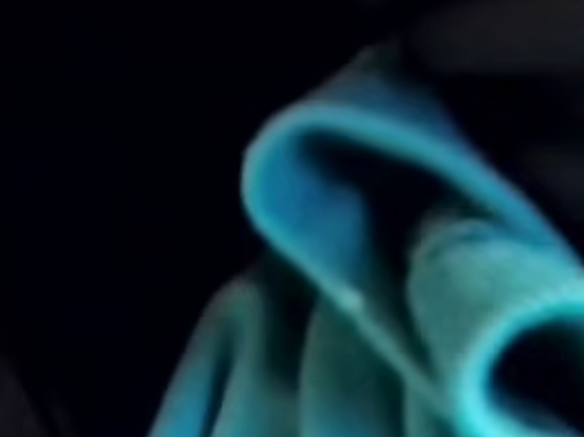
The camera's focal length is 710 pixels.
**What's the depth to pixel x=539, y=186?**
70 mm.

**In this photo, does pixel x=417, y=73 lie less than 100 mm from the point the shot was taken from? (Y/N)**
Y.

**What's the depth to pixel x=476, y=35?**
The camera is 73 mm from pixel x=476, y=35.

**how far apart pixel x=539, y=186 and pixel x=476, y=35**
approx 16 mm

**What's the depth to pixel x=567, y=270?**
Somewhere near 58 mm.

